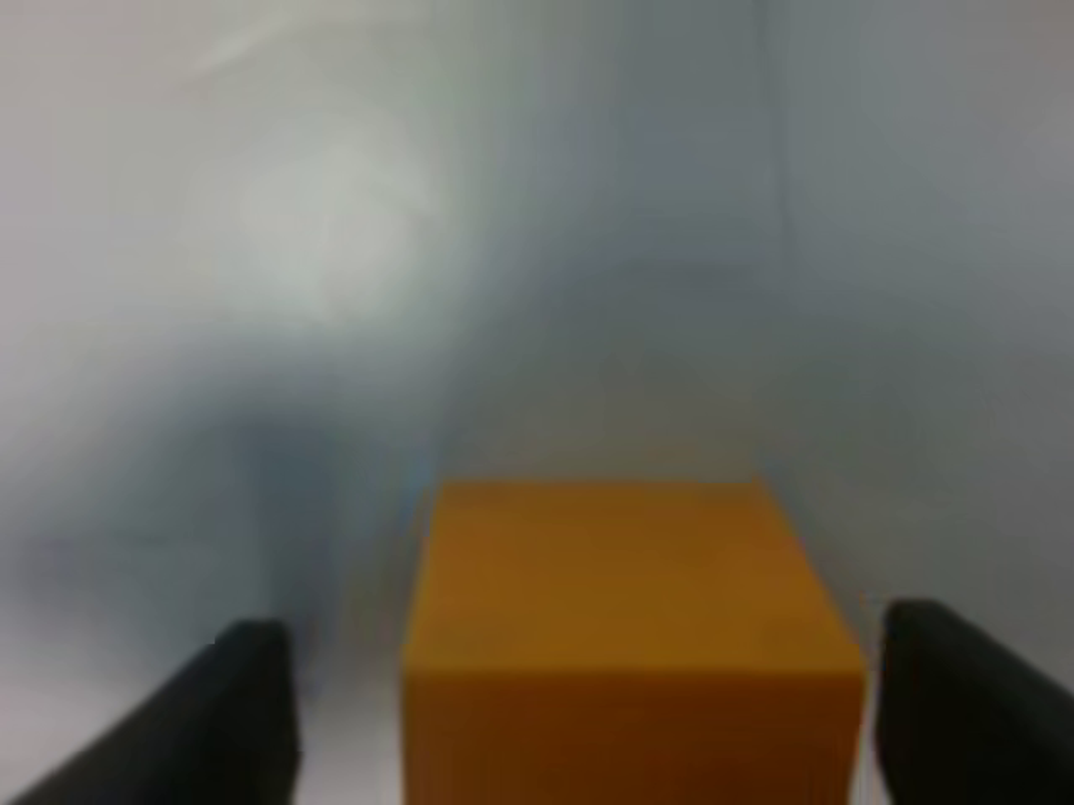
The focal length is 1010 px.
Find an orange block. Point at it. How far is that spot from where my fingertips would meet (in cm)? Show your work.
Where the fingertips would meet: pixel (572, 668), depth ≈ 12.0 cm
Orange block: pixel (625, 644), depth ≈ 9.1 cm
Forward = object depth - fingertip depth = 9.1 - 12.0 = -2.9 cm
Right of the fingertips ≈ 0.4 cm
Down from the fingertips ≈ -0.9 cm
Distance = √(forward² + right² + down²) = √((-2.9)² + 0.4² + (-0.9)²) = 3.1 cm
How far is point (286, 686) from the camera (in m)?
0.116
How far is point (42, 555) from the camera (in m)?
0.125
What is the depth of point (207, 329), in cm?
11.6
